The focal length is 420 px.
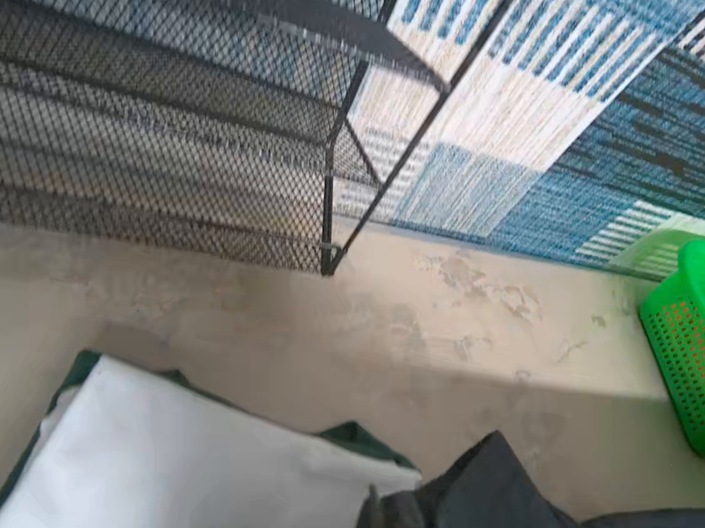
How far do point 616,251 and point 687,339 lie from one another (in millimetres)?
141

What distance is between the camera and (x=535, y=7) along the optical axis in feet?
0.984

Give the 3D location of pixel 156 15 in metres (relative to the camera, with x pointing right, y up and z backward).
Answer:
(-0.127, 0.152, -0.293)

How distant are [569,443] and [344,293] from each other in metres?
0.269

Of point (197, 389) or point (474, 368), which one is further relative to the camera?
point (474, 368)

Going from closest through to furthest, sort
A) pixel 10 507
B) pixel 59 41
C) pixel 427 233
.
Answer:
pixel 10 507, pixel 59 41, pixel 427 233

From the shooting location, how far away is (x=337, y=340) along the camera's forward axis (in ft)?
1.238

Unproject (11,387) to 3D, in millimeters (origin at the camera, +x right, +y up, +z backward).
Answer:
(-214, -74, -284)

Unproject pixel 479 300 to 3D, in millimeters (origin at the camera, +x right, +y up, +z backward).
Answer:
(141, -37, -455)

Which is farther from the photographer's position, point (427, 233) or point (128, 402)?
point (427, 233)

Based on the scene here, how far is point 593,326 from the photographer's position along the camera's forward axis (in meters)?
0.495

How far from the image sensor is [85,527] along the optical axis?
231mm

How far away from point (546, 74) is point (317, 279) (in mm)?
260

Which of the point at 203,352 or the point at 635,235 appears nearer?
the point at 203,352

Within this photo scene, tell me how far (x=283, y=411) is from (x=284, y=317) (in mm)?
75

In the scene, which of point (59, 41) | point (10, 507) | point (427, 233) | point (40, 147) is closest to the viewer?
point (10, 507)

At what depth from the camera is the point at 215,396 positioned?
12.30 inches

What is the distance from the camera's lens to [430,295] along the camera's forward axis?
1.432 feet

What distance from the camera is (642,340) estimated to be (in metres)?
0.514

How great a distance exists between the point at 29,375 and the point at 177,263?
0.390 ft

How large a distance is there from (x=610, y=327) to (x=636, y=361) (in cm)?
4.9

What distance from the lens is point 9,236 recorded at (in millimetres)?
332

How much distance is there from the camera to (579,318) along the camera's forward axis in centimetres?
49.3
